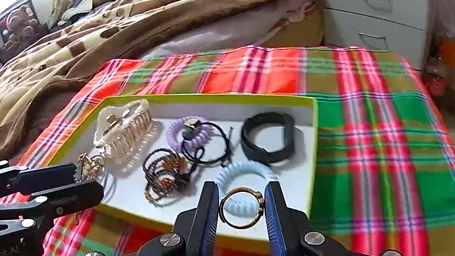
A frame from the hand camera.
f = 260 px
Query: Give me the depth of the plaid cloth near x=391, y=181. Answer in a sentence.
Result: From where the picture was taken, the plaid cloth near x=391, y=181 is about 19.4 cm away.
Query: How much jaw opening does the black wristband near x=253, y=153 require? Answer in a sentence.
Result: In reality, the black wristband near x=253, y=153 is 5.0 cm wide.
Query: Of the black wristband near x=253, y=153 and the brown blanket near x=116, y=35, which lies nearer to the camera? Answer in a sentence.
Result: In this photo, of the black wristband near x=253, y=153 and the brown blanket near x=116, y=35, the one closer to the camera is the black wristband.
